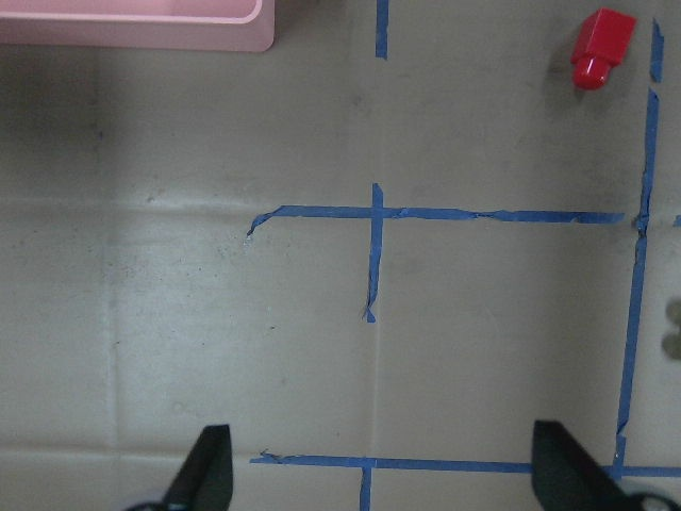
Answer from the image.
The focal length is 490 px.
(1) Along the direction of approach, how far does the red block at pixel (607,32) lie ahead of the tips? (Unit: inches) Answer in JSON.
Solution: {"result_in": 10.2}
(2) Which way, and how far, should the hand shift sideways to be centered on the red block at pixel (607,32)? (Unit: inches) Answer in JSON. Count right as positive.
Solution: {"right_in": 7.8}
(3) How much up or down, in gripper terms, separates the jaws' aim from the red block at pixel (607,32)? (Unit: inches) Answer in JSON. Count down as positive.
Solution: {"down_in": -8.2}
